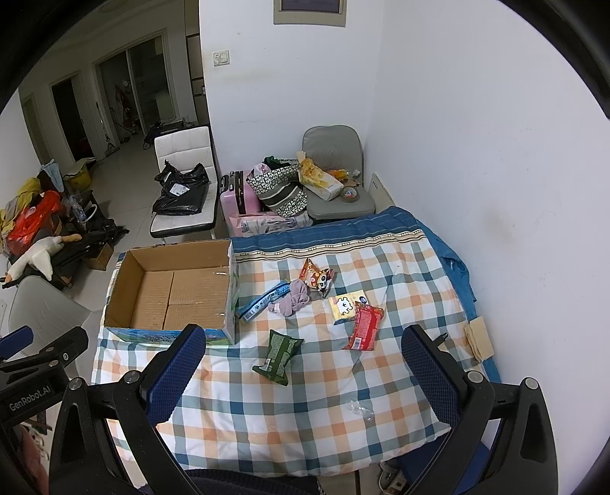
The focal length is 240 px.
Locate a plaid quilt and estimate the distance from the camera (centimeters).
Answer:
(305, 411), 43.0 centimeters

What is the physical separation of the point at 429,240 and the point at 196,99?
4124 mm

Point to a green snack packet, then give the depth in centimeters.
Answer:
(277, 356), 46.7 centimeters

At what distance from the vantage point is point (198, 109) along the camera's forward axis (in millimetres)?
3150

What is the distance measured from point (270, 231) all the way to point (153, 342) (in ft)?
3.33

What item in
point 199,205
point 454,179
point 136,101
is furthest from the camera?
point 136,101

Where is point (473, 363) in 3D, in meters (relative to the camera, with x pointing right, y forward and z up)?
(0.481, 0.487, -0.297)

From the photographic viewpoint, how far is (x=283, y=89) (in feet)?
3.58

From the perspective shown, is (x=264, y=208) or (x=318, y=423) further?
(x=264, y=208)

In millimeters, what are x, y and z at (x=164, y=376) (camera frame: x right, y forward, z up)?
(-54, 71, -46)

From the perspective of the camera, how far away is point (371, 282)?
627mm

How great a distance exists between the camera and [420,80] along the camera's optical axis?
661 millimetres

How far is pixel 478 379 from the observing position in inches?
2.44

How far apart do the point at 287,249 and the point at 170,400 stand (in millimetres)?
646

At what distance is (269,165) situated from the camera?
138.8 cm

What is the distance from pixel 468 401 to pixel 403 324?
1.882ft

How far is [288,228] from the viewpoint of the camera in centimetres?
141.2

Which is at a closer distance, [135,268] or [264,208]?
[135,268]

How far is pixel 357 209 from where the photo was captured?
132.6 centimetres
